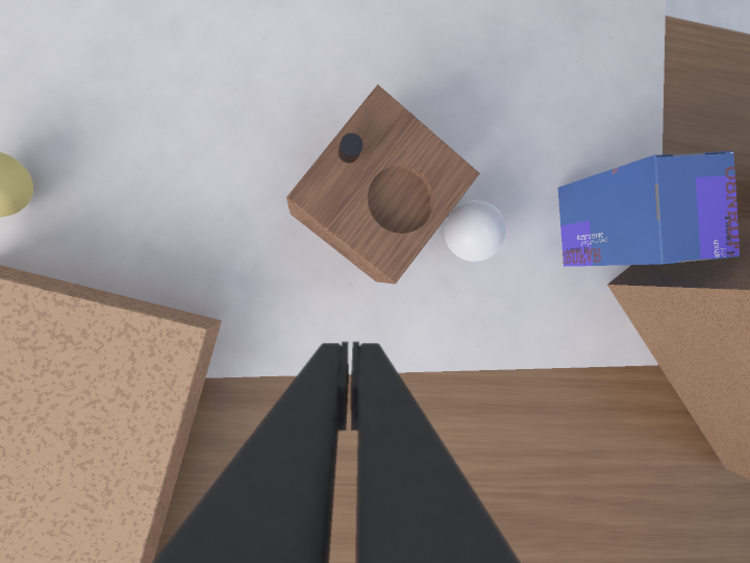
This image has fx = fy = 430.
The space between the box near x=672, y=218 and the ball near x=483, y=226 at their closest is 2 inches.
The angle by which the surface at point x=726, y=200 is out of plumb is 90 deg.
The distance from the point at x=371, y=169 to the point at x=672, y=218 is 7 inches.
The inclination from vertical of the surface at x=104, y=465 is 90 deg.
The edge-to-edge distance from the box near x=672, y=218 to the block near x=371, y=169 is 4 inches.
